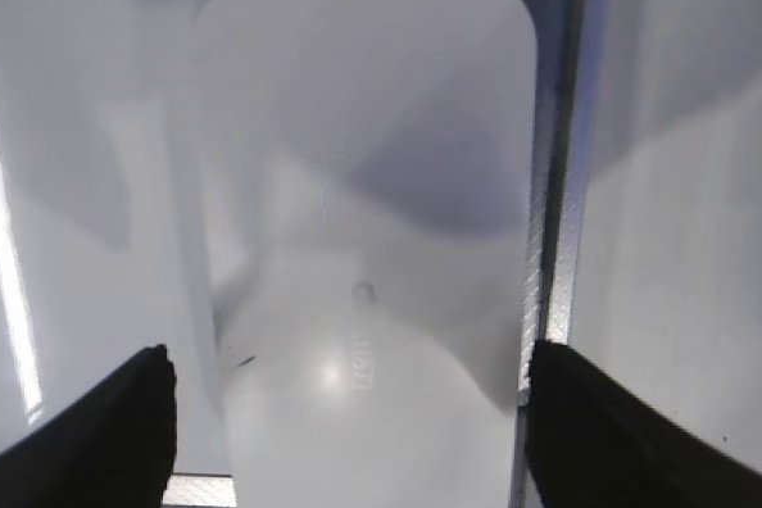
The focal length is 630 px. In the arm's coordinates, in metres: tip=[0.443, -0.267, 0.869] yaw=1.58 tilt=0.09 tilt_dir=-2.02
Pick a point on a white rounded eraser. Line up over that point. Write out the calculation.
White rounded eraser: at (364, 262)
Where the gripper would land: (350, 362)
Gap right in the image ≈ 0.002 m
Gap up in the image ≈ 0.022 m
Image right, in the arm's axes = (cos(yaw), sin(yaw)) = (cos(1.58), sin(1.58)) = (-0.009, 1.000)
Image up, in the arm's axes = (-sin(yaw), cos(yaw)) = (-1.000, -0.009)
Move = gap right · image right + gap up · image up = 0.002 · (-0.009, 1.000) + 0.022 · (-1.000, -0.009) = (-0.022, 0.002) m
Target = tip + move = (0.443, -0.267) + (-0.022, 0.002) = (0.421, -0.265) m
Distance to move = √((-0.022)² + 0.002²) = 0.022 m
Lined up before moving (within 0.02 m)? 0.022 ≥ 0.02, so no
